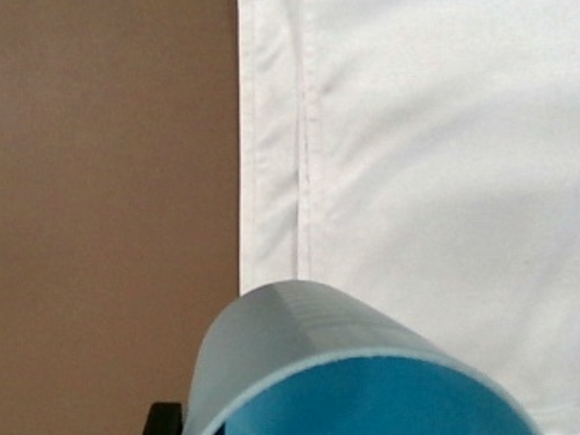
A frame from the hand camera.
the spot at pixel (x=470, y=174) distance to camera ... 498 millimetres.
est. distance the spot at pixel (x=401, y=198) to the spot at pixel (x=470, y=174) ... 53 millimetres.
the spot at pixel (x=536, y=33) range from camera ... 486 millimetres.
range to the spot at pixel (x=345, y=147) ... 483 millimetres.
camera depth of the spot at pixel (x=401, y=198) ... 495 millimetres.
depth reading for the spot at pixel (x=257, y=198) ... 483 millimetres.
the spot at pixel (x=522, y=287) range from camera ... 517 millimetres.
